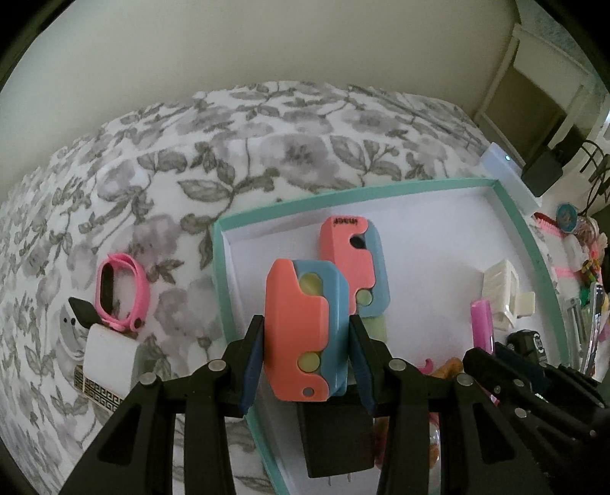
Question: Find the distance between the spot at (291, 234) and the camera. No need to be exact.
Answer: 17 centimeters.

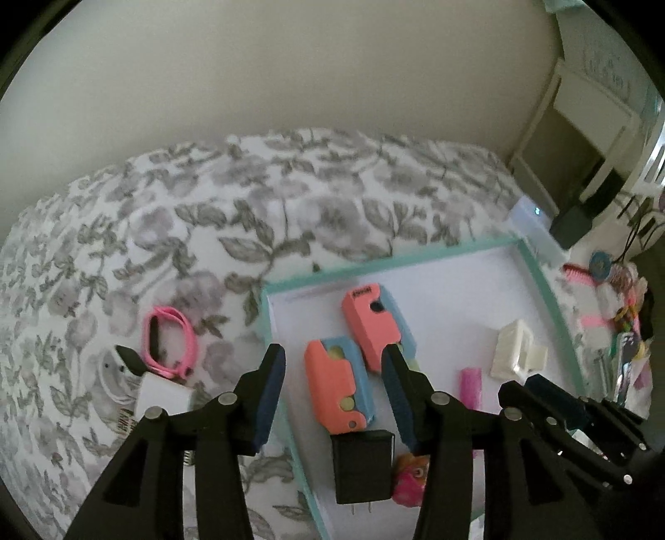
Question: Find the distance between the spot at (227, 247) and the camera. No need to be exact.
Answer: 24 centimeters.

